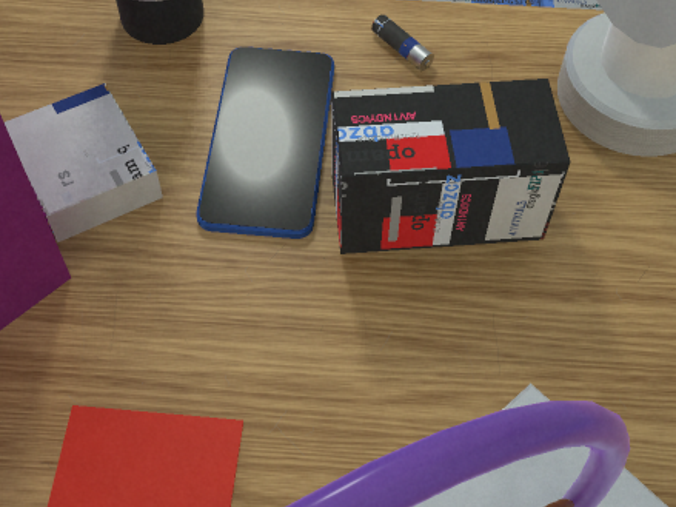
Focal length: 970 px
[request] Depth estimate for the phone at column 267, row 144, please.
[reply] 63.9 centimeters
[request] Is the camera closer to the box at column 83, row 162 than to the tile at column 137, row 496? (Y/N)
[reply] N
[request] Please determine how far apart the tile at column 137, row 496 and the spot at column 334, row 470 are.
[reply] 10.6 centimeters
[request] closest to cam between the spot at column 642, row 503 and the spot at column 367, row 470?
[reply] the spot at column 367, row 470
[request] So is the spot at column 46, row 353 further from the camera than 30 centimeters, would you say? (Y/N)
[reply] Y
[request] Tell me how far into the scene the spot at column 334, row 470 sits, measured from the camera.
[reply] 52.7 centimeters
[request] Can you measure the box at column 83, row 162 to the phone at column 267, row 144?
[reply] 11.7 centimeters
[request] Let me know the depth of the spot at column 418, row 324.
[reply] 57.7 centimeters
